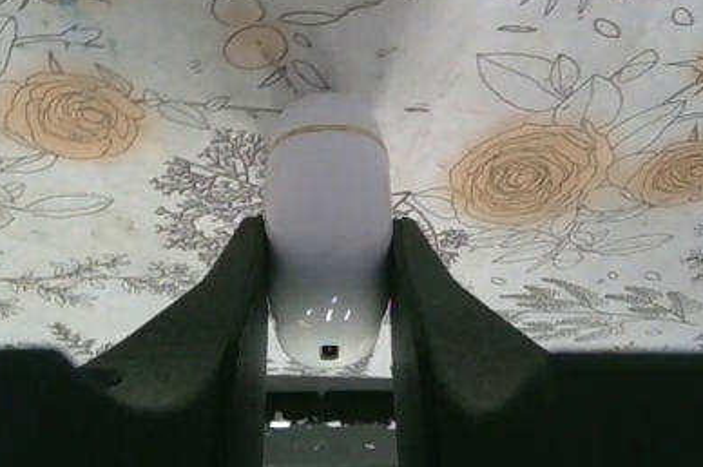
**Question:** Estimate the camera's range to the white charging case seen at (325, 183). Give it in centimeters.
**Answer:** 12.6cm

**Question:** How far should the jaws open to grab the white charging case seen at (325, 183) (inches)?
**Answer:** 0.8in

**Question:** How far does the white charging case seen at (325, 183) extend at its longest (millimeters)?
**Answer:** 50mm

